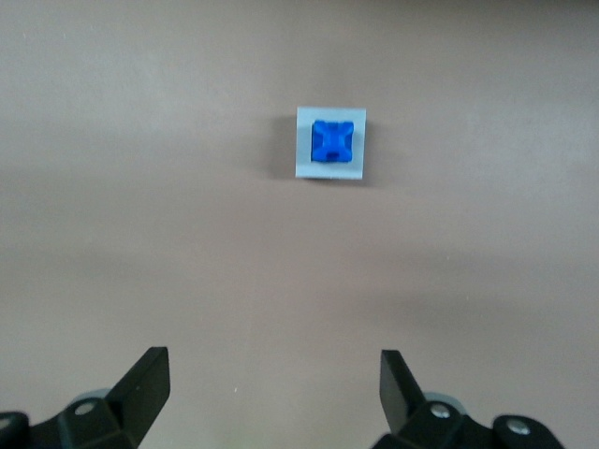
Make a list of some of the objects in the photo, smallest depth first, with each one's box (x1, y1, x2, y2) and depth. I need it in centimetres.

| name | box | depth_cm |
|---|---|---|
| blue plastic cube | [312, 121, 354, 163] | 41.6 |
| light blue square block | [296, 107, 366, 180] | 48.4 |

